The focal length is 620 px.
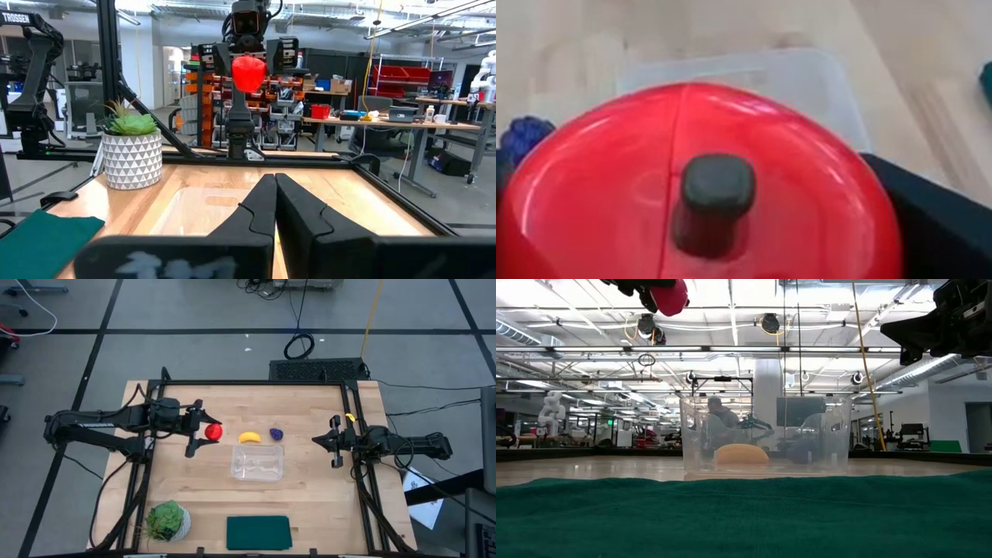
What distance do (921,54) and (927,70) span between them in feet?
0.057

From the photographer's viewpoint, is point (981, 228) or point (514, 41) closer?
point (981, 228)

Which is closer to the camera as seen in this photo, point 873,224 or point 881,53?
point 873,224

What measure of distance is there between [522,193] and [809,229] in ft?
0.118

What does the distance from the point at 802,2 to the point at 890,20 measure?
0.075 metres

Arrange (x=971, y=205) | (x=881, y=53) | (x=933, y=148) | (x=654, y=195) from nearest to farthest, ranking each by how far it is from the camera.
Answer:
1. (x=654, y=195)
2. (x=971, y=205)
3. (x=933, y=148)
4. (x=881, y=53)

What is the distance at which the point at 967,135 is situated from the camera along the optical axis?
46.4 cm

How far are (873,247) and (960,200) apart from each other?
22 millimetres

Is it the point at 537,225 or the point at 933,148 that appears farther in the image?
the point at 933,148

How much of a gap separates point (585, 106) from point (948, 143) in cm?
26.4

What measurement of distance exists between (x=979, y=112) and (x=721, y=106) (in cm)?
42.9

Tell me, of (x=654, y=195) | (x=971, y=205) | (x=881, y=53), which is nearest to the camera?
(x=654, y=195)

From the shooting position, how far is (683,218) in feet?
0.218

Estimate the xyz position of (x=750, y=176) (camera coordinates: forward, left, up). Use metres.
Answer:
(0.066, 0.000, -0.004)

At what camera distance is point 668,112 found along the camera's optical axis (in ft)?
0.265

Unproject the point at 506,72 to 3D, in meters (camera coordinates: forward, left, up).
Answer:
(0.500, 0.201, 0.056)

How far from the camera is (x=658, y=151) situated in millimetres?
76

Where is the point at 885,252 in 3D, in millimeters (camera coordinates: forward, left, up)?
(81, -16, -13)

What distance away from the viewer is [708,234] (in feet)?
0.218

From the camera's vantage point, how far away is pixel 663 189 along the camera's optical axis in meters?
0.072

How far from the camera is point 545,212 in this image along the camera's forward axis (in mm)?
74

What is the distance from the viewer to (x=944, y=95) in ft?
1.600

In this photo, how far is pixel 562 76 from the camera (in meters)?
0.498
